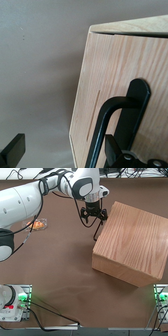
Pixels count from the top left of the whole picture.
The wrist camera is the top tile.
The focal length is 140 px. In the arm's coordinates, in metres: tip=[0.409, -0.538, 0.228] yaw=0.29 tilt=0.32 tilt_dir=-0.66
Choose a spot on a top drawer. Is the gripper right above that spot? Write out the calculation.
Top drawer: pixel (157, 70)
Where the gripper would land: (53, 72)
Error right in the image ≈ 0.076 m
Error up in the image ≈ 0.081 m
Image right, in the arm's axes = (cos(yaw), sin(yaw)) = (cos(0.29), sin(0.29)) = (0.958, 0.286)
Image up, in the arm's axes = (-sin(yaw), cos(yaw)) = (-0.286, 0.958)
Move = error right × image right + error up × image up = 0.076 × (0.958, 0.286) + 0.081 × (-0.286, 0.958) = (0.050, 0.099) m
Goal = tip + move = (0.409, -0.538) + (0.050, 0.099) = (0.459, -0.439) m
Distance to move = √(0.050² + 0.099²) = 0.111 m
Lined up (within 0.02 m)? 0.111 ≥ 0.02, so no
